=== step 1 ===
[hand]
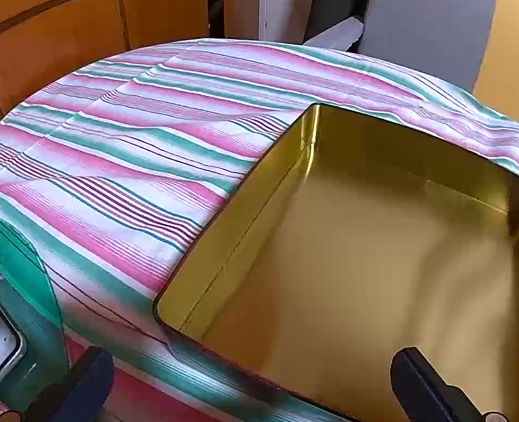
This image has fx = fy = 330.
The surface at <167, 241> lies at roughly 0.252 metres from the camera.
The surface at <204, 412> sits 0.166 metres from the camera.
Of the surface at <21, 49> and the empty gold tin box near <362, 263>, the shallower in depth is the empty gold tin box near <362, 263>.
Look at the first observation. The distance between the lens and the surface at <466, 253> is 0.253 metres.
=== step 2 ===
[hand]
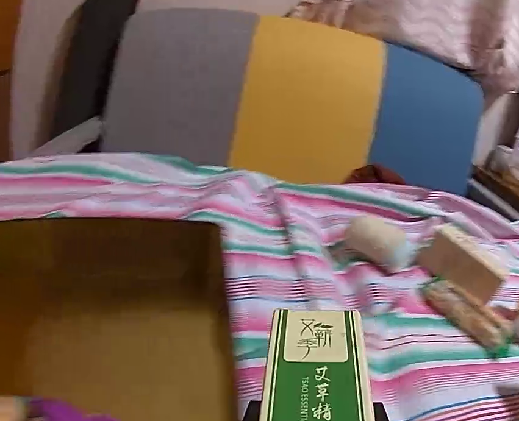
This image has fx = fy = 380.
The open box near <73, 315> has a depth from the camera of 0.253 metres.
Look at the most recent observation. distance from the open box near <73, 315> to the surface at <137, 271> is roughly 0.072 metres
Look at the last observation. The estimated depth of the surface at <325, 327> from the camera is 0.113 metres.
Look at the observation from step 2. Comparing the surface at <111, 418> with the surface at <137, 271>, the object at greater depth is the surface at <137, 271>.
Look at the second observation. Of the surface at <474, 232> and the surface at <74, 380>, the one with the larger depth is the surface at <474, 232>.
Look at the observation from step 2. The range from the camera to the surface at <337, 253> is 0.412 metres.
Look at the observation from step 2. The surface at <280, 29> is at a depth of 0.982 metres.
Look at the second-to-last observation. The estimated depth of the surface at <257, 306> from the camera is 0.217 metres.
